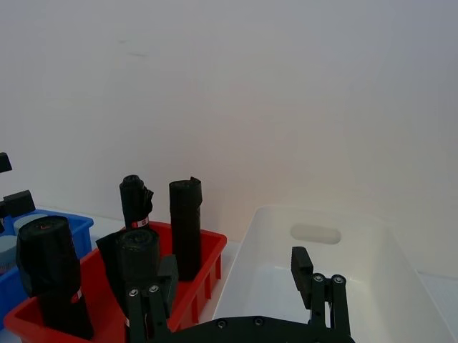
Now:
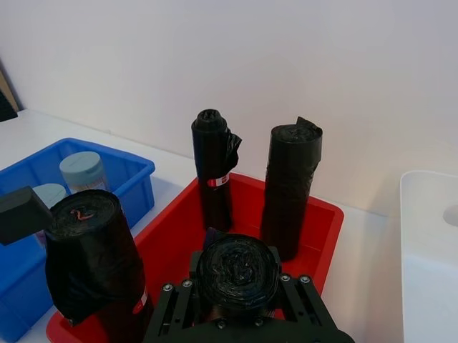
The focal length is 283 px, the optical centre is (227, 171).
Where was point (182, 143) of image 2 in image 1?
[118, 209]
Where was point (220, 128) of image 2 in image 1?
[138, 185]
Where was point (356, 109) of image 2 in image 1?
[234, 172]
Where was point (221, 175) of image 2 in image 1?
[141, 218]
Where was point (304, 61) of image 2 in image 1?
[198, 143]
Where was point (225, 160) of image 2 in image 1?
[143, 206]
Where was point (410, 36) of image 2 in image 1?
[252, 128]
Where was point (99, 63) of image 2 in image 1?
[52, 149]
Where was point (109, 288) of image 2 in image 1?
[55, 276]
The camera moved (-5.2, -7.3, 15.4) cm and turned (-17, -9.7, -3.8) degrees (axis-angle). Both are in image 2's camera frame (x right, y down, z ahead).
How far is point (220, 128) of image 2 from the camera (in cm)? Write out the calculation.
Match in image 1: (138, 185)
Lens distortion: small
Without the rotation = (138, 185) rotated by (17, 9.7, 3.8) degrees = (189, 96)
Shift in y = 96 - 128 = -32 px
Pixels from centre = 96 - 171 = -75 px
Depth = (focal length * move down - pixels from centre * move ahead) / shift = (283 * (-7.3) - (-75) * 15.4) / (-32) = (-2065.9 - (-1155)) / (-32) = -910.9 / (-32) = 28.5 cm
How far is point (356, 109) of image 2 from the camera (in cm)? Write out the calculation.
Match in image 1: (234, 172)
Lens distortion: small
Without the rotation = (234, 172) rotated by (17, 9.7, 3.8) degrees = (287, 87)
Shift in x = 287 - 356 = -69 px
Pixels from centre = 287 - 227 = 60 px
Depth = (focal length * move right - pixels from centre * move ahead) / shift = (283 * (-5.2) - 60 * 15.4) / (-69) = (-1471.6 - 924) / (-69) = -2395.6 / (-69) = 34.7 cm
